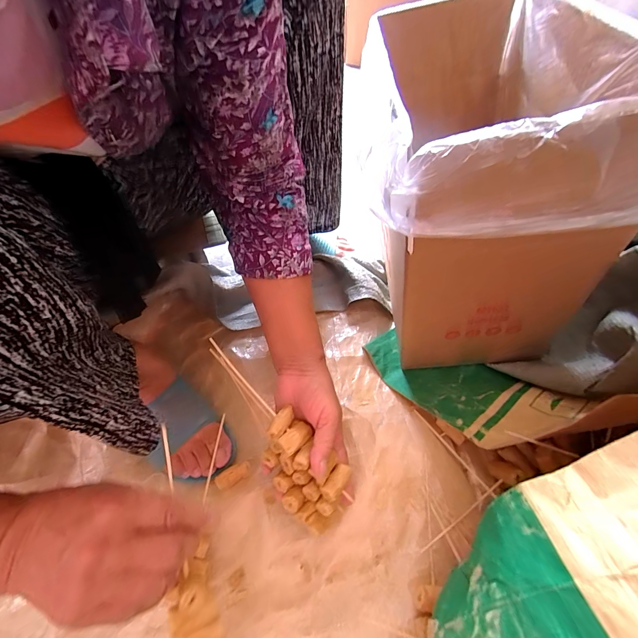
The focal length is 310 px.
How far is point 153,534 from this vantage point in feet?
0.72

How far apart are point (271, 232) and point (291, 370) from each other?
14.9 centimetres

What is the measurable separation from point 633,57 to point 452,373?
0.36 m

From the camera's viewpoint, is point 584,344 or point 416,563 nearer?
point 416,563

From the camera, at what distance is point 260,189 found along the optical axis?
30.6 cm

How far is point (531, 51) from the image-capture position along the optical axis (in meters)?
0.39

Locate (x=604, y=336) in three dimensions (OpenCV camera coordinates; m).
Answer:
(0.324, 0.020, 0.357)

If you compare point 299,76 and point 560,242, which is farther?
point 299,76

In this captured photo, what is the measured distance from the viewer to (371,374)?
0.46 m

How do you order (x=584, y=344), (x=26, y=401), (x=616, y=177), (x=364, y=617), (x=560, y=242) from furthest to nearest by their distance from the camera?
(x=584, y=344) > (x=364, y=617) > (x=560, y=242) > (x=616, y=177) > (x=26, y=401)

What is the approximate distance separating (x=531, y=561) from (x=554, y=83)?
0.47 m

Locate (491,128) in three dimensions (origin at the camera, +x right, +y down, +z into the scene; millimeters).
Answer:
(110, -121, 200)

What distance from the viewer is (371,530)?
0.35 m

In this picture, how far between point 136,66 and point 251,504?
1.359 ft

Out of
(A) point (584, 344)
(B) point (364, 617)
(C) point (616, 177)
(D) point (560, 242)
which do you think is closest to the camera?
(C) point (616, 177)

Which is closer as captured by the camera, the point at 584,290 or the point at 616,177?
the point at 616,177

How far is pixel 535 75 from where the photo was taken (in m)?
0.39

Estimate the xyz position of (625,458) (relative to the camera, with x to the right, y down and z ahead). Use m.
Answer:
(0.178, 0.081, 0.182)

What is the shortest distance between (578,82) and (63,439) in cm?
72.2

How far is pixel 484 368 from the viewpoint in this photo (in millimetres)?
458

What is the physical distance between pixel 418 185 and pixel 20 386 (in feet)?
0.94

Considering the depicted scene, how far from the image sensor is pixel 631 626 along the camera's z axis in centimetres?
15.2

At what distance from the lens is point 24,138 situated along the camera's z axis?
0.18 metres
